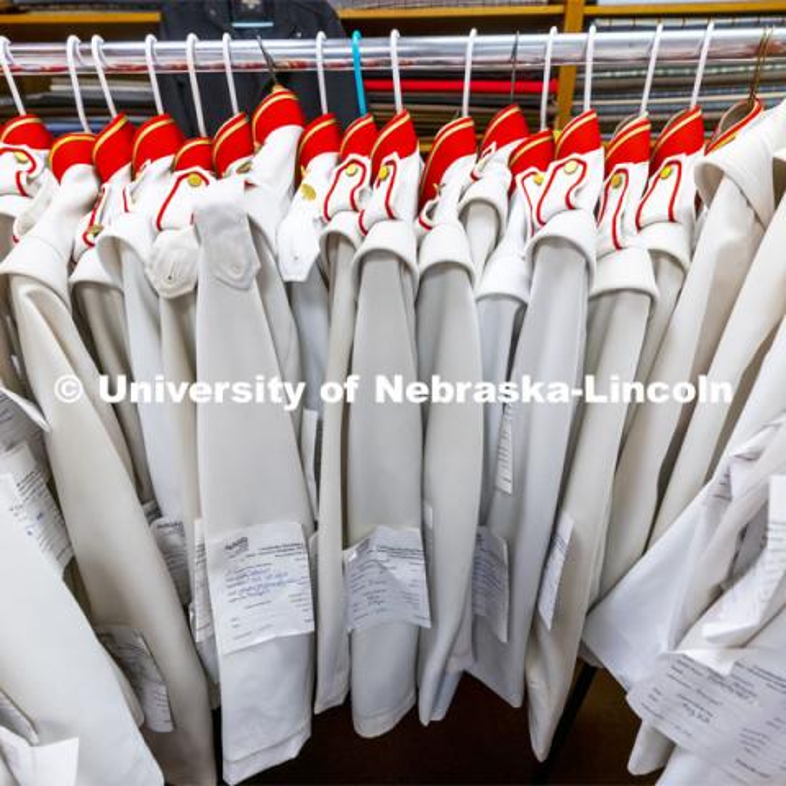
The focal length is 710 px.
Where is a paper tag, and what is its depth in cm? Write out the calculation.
Pixel: (261, 585)
Edge pixels: (248, 645), (272, 523)
Apparent size = sqrt((272 - 248)**2 + (645 - 523)**2) = 124 px
True size ~ 12.6 cm
Distance = focal length * true size / apparent size = 710 * 12.6 / 124 = 72.1 cm
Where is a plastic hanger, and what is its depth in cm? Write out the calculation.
Pixel: (195, 81)
Edge pixels: (189, 33), (202, 135)
Apparent size = sqrt((202 - 189)**2 + (135 - 33)**2) = 103 px
True size ~ 10.6 cm
Distance = focal length * true size / apparent size = 710 * 10.6 / 103 = 73.1 cm
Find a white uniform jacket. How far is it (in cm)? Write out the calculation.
Pixel: (595, 426)
Edge pixels: (541, 755), (644, 117)
Apparent size = sqrt((644 - 541)**2 + (755 - 117)**2) = 646 px
True size ~ 62.0 cm
Distance = focal length * true size / apparent size = 710 * 62.0 / 646 = 68.1 cm
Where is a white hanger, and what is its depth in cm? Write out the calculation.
Pixel: (547, 79)
Edge pixels: (542, 130), (552, 27)
Apparent size = sqrt((552 - 542)**2 + (130 - 27)**2) = 103 px
True size ~ 11.1 cm
Distance = focal length * true size / apparent size = 710 * 11.1 / 103 = 76.5 cm
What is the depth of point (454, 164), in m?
0.733
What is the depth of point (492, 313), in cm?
66.2
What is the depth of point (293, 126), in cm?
72.5
